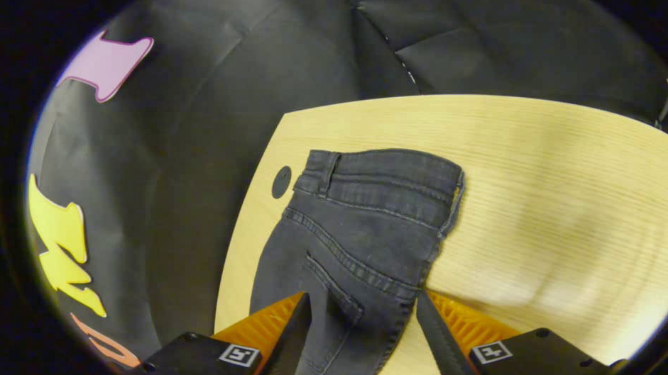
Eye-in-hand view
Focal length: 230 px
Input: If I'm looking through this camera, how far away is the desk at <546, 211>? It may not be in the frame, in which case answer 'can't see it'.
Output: 8.6 centimeters
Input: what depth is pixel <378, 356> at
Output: 11.7 centimeters
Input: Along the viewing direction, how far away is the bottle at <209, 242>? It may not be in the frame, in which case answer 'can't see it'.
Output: can't see it
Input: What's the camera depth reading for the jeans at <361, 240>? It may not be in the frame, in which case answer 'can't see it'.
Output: 15.9 centimeters
